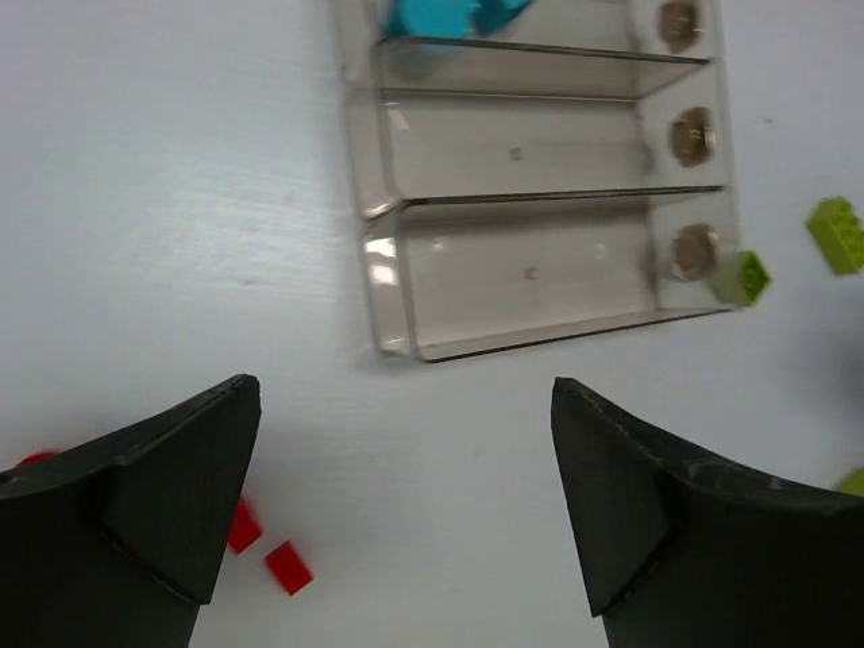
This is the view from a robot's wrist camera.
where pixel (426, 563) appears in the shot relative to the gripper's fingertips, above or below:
Below.
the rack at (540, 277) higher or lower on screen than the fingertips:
Higher.
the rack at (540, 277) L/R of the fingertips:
Right.
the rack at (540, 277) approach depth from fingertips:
0.171 m.
